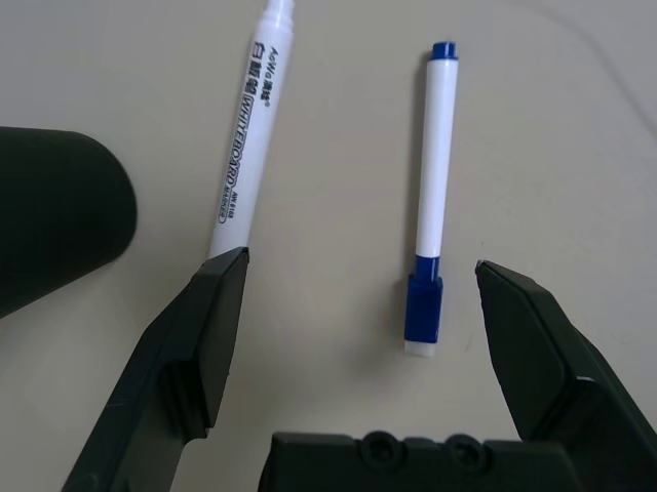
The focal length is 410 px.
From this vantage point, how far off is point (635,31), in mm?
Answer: about 126 mm
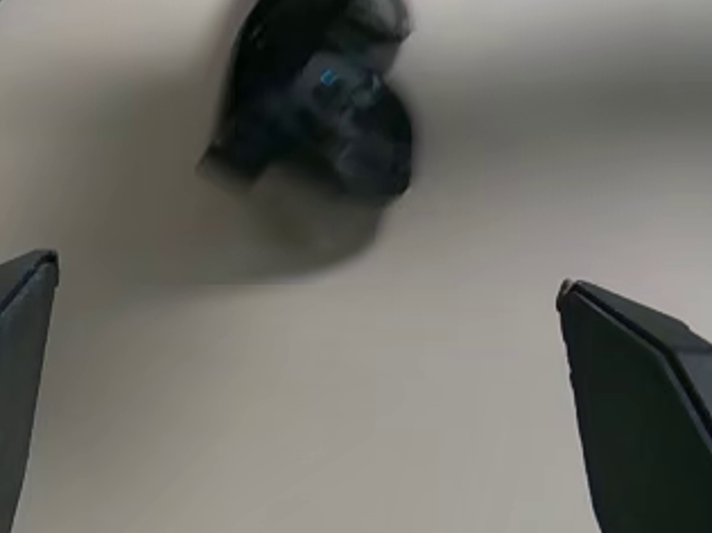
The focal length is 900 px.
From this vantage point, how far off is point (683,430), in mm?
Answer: about 99 mm
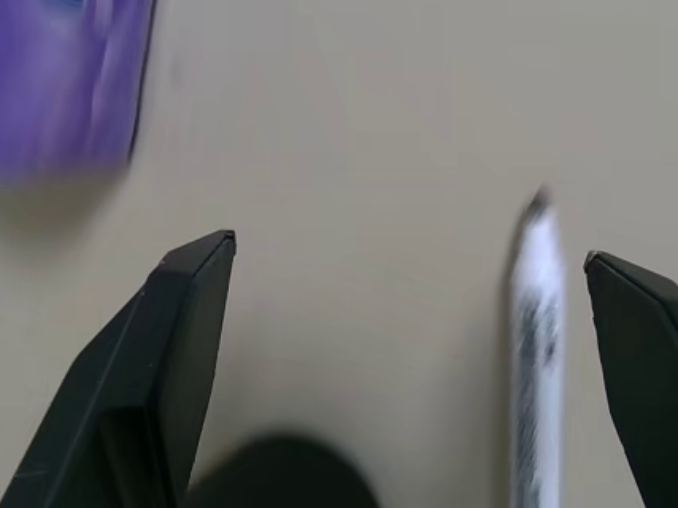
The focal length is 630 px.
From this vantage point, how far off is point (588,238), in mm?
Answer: about 171 mm
